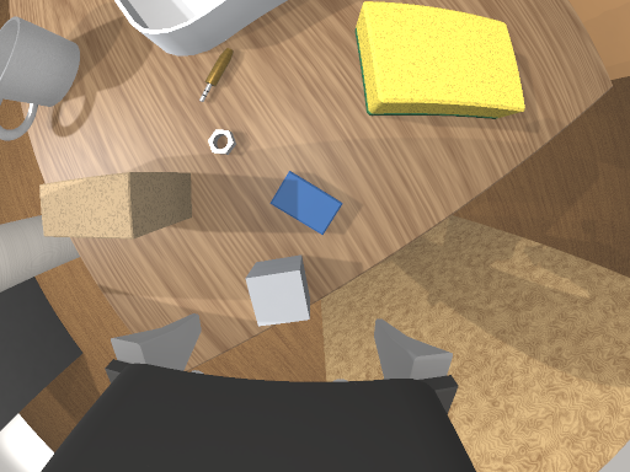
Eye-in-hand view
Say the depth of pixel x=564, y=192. 1040 millimeters
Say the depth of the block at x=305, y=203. 175 millimeters
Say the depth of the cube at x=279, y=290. 165 millimeters
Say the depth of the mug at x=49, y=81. 135 millimeters
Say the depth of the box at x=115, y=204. 112 millimeters
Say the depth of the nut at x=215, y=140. 176 millimeters
